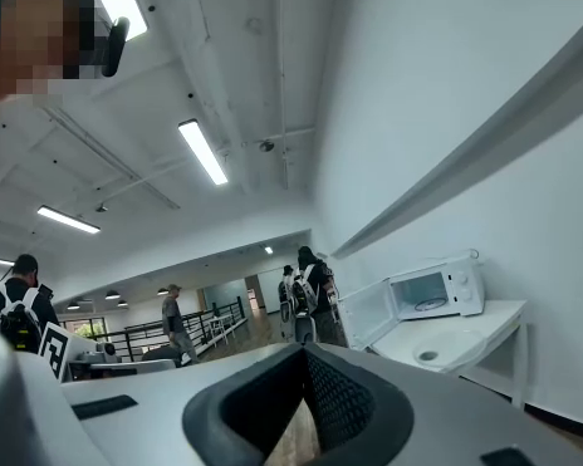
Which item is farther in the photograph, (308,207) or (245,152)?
(308,207)

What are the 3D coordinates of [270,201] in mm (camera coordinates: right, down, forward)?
(-452, -683, 4114)

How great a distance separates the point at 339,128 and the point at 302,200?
2331 mm

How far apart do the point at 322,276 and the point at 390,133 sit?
5.756ft

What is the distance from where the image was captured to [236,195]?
4.163m

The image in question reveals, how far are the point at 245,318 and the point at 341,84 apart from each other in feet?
17.032

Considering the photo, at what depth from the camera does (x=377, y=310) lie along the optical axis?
0.836 m

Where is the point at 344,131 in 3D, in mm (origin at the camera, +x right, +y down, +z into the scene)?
(513, -1022, 1742)

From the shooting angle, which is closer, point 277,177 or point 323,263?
point 323,263

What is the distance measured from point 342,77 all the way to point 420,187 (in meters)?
1.217

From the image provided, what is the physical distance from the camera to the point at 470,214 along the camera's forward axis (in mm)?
780

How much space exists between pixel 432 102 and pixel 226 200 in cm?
404.2

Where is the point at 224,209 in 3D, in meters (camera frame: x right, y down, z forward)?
(-1.474, -0.533, 4.093)

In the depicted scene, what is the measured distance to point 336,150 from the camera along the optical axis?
2087 mm

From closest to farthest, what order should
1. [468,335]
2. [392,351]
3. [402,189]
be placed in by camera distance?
[468,335] < [392,351] < [402,189]

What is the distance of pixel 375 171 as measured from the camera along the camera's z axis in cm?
141.4

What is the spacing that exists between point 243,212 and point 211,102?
2364 millimetres

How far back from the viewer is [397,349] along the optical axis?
1.960ft

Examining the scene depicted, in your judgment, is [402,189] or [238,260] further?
[238,260]

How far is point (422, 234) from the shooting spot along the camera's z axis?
1.222m

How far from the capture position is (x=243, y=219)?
4.030 metres

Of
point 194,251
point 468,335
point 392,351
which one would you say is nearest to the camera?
point 468,335

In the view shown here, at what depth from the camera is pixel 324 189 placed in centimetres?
293.5
